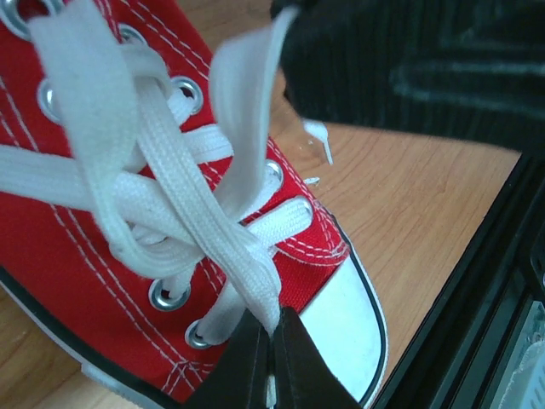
camera depth of the surface at x=381, y=215 (m) ... 0.191
nearest pick (the surface at x=385, y=309, the surface at x=232, y=250) ... surface at x=232, y=250
depth difference (the surface at x=281, y=262 farther than the surface at x=77, y=228) (m) ... 0.030
distance from camera to the surface at x=123, y=23 (m) ... 0.070
viewer distance to the surface at x=146, y=266 (m) ... 0.065
straight-line distance the surface at x=123, y=23 to the surface at x=77, y=228 (m) ... 0.044
